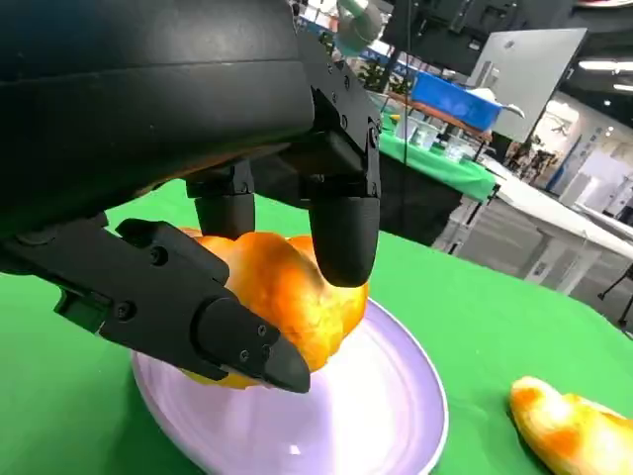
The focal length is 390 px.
Check: the surface at (460,226) nearer than 200 centimeters to camera?
A. No
B. Yes
B. Yes

For my depth test, please say which of the surface at (22,453) and the surface at (178,133) is the farther object.
A. the surface at (178,133)
B. the surface at (22,453)
B. the surface at (22,453)

Next: the surface at (483,193) or the surface at (78,112), which is closer to the camera?
A. the surface at (78,112)
B. the surface at (483,193)
A. the surface at (78,112)

Is the distance from the camera to the surface at (403,445) smaller than the distance from the camera to the surface at (386,144)?
A. Yes
B. No
A. Yes

Determine the distance from the surface at (78,112) to the surface at (22,453).
A. 10.8 centimeters
B. 25.6 centimeters
C. 16.6 centimeters
C. 16.6 centimeters

How far apart, point to point, are the surface at (178,133) and the surface at (460,226)?
A. 430.8 centimeters
B. 213.9 centimeters
C. 867.3 centimeters
D. 106.2 centimeters
D. 106.2 centimeters

